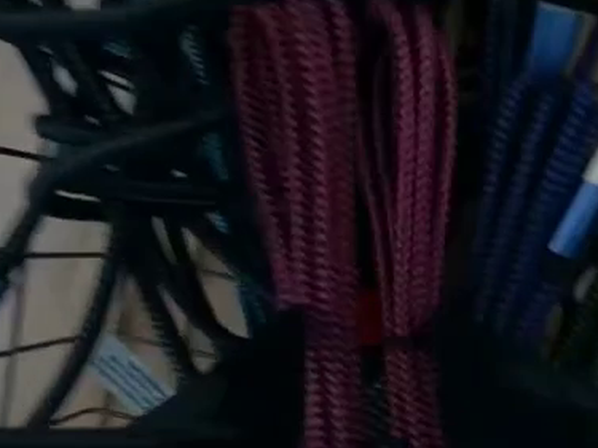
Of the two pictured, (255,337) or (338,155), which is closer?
(255,337)

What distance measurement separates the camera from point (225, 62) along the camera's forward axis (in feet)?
0.384

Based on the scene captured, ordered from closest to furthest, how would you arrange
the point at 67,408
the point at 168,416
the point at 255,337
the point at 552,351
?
1. the point at 168,416
2. the point at 255,337
3. the point at 552,351
4. the point at 67,408

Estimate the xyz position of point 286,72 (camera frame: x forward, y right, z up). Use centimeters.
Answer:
(11.1, -0.2, 3.2)

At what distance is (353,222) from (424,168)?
1.9cm

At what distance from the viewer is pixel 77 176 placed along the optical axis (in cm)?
12.0

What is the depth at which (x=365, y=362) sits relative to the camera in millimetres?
115

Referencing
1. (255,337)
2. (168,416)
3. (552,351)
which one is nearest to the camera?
(168,416)

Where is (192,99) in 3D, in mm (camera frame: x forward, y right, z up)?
(118, -24, 28)

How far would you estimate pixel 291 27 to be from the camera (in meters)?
0.110

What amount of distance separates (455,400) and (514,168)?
0.050 meters

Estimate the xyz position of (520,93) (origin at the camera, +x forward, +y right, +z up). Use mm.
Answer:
(110, 48, 28)

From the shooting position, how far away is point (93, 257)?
19.0 cm

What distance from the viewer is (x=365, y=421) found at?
0.112 metres

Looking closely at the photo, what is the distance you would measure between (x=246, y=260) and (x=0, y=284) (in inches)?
2.40

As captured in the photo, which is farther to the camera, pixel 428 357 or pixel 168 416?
pixel 428 357

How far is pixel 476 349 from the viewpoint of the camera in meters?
0.083

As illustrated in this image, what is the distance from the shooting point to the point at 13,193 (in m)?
0.195

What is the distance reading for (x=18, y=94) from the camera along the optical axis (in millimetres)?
195

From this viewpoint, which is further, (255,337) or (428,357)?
(428,357)

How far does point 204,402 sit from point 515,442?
0.142ft

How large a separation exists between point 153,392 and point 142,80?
0.379 feet

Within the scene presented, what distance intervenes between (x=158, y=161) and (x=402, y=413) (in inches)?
3.17
